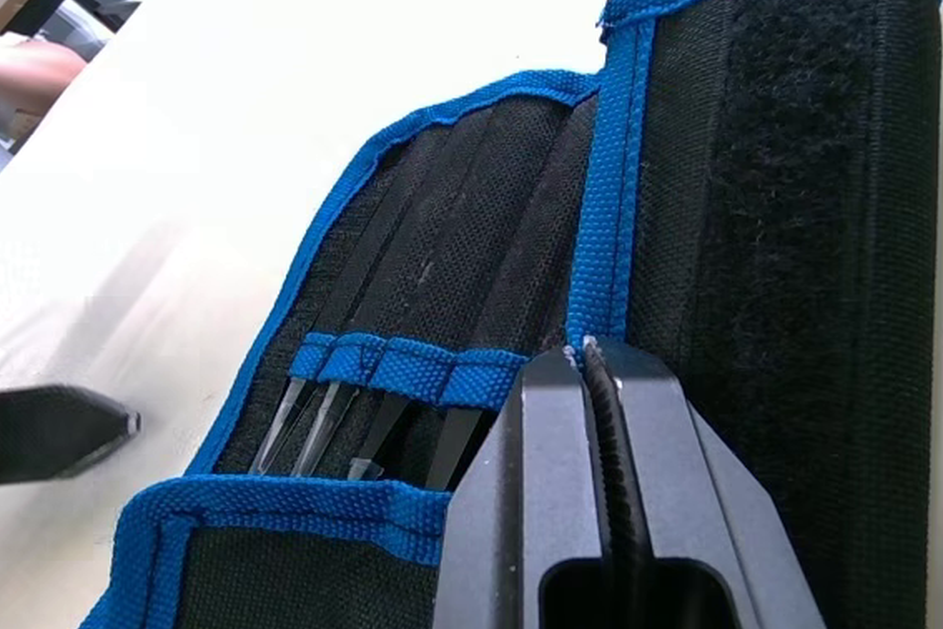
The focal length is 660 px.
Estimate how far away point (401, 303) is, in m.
0.139
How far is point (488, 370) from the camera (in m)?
0.117
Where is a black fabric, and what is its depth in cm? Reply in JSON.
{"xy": [782, 283], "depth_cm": 9.7}
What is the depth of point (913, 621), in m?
0.079
